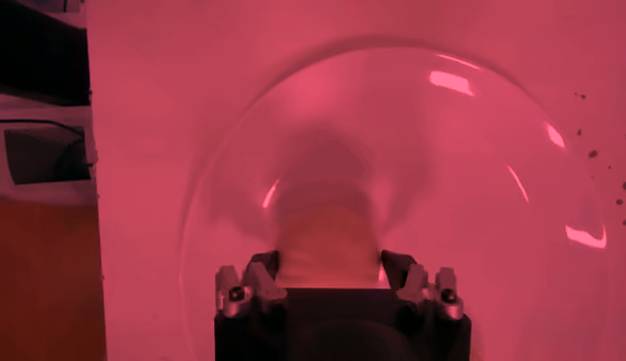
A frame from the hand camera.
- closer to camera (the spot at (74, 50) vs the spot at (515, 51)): The spot at (515, 51).
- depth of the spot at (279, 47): 25 cm.
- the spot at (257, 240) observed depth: 24 cm.
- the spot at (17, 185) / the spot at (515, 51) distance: 101 cm.
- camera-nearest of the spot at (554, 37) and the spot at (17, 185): The spot at (554, 37).
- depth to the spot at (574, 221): 26 cm.
